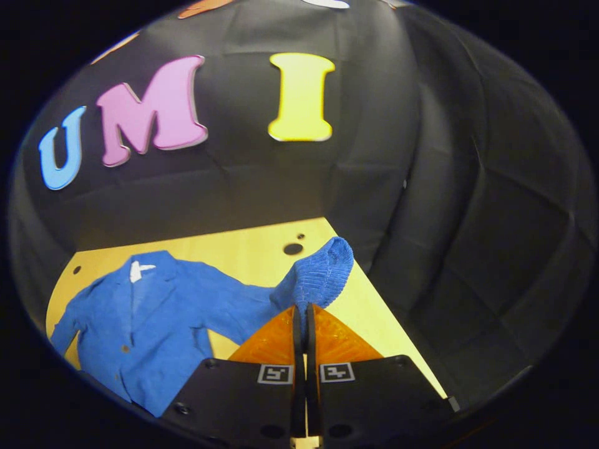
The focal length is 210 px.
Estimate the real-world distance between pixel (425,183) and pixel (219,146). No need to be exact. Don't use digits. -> sixty-four centimetres
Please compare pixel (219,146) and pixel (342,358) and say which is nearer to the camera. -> pixel (342,358)
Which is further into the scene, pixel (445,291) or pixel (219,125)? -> pixel (445,291)
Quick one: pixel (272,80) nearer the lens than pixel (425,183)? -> yes
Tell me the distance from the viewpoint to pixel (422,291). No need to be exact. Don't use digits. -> sixty-six centimetres
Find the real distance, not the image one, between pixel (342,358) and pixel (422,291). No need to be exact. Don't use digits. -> eighty centimetres
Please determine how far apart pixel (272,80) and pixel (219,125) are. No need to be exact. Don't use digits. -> eighteen centimetres
